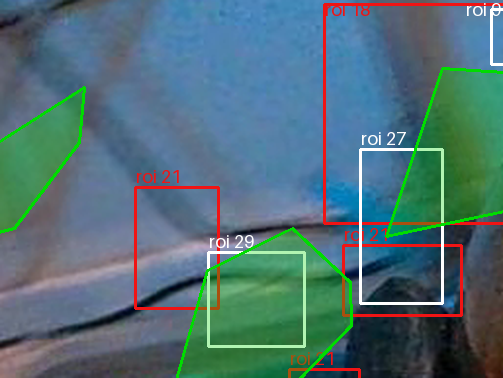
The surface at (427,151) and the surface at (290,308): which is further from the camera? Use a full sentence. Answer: Measured from the camera, the farther of the surface at (427,151) and the surface at (290,308) is the surface at (290,308).
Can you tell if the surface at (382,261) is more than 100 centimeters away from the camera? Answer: Nope
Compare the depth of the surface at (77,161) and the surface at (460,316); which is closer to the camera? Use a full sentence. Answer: Looking at the surface at (77,161) and the surface at (460,316), what sits nearer the lens is the surface at (460,316).
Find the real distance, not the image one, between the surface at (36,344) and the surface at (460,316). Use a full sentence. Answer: The segment joining the surface at (36,344) and the surface at (460,316) has a length of 51 centimeters.
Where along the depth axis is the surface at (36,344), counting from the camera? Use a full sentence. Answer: Looking through the camera, the surface at (36,344) is about 54 centimeters away.
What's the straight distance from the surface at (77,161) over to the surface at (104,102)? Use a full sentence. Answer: The vector from the surface at (77,161) to the surface at (104,102) has a length of 5 centimeters.
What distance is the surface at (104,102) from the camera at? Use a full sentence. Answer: The surface at (104,102) lies at roughly 48 centimeters from the camera.
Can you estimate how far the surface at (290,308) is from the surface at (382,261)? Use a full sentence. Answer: Between the surface at (382,261) and the surface at (290,308), the distance is 6 centimeters.
